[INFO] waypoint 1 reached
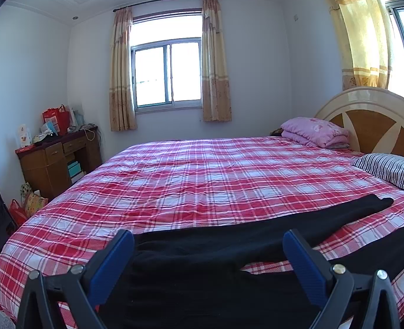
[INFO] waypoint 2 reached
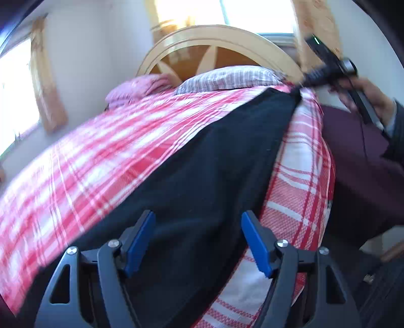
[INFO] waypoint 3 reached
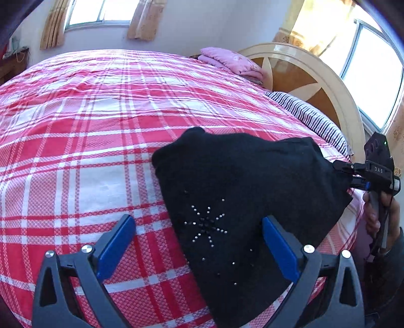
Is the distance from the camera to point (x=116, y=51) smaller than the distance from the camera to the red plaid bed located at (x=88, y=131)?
no
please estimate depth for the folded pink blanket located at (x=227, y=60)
98 cm
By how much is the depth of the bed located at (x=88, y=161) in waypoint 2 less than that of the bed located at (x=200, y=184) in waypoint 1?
31 cm
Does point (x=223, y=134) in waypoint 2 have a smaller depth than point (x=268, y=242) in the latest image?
no
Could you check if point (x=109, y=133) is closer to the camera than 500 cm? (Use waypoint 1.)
yes
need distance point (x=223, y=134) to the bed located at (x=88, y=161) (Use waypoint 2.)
36 cm
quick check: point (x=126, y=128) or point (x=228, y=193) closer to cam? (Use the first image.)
point (x=228, y=193)
